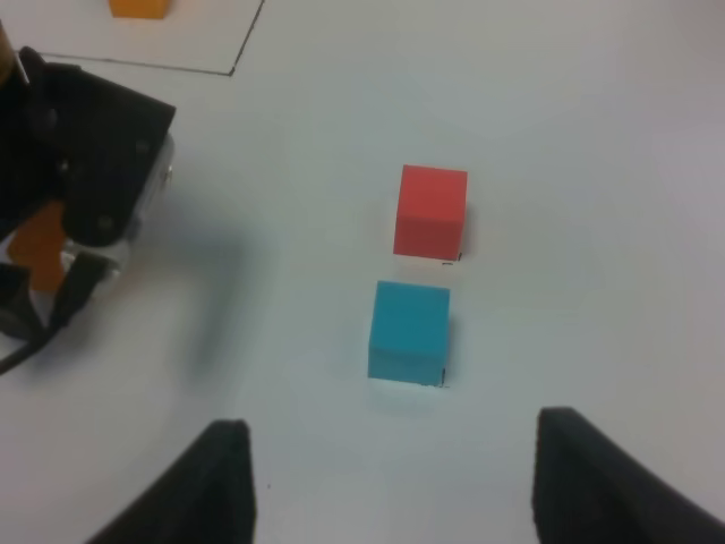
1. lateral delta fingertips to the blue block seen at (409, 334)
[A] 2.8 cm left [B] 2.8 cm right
B
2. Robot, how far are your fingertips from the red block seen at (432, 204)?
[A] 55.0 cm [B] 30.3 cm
B
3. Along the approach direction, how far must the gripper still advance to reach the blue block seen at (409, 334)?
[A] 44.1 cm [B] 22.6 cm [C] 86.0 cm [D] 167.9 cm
B
